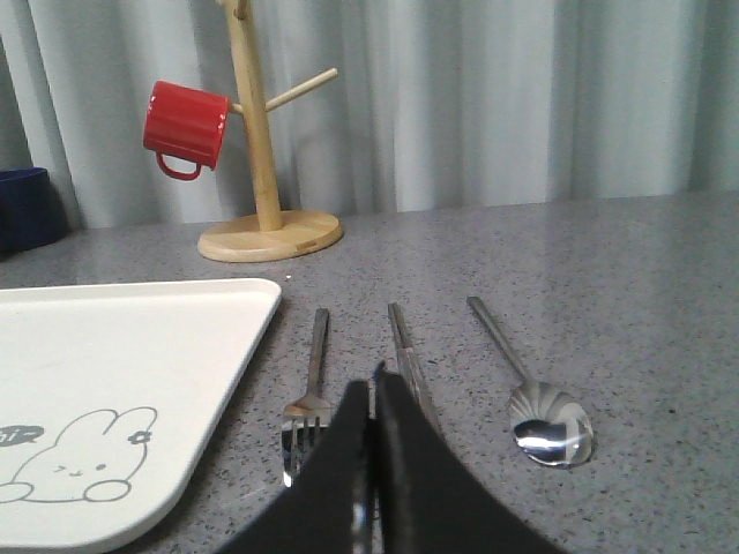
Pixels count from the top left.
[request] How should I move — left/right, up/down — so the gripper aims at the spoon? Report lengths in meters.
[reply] 0.084 meters to the right, then 0.097 meters down
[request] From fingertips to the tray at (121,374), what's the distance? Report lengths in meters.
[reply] 0.283 meters
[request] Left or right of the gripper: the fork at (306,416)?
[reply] Left
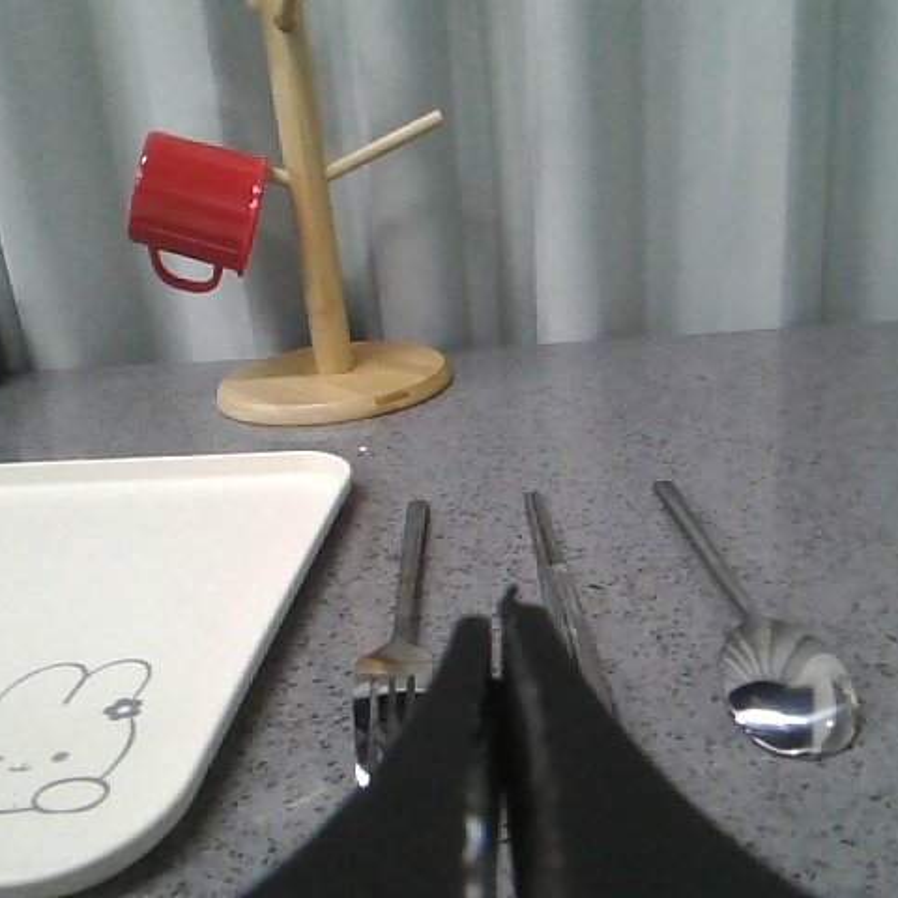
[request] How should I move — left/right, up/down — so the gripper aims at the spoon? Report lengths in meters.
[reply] 0.084 meters to the right, then 0.096 meters down
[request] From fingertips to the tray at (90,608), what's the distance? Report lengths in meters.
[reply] 0.282 meters
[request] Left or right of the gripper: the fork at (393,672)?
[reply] Left
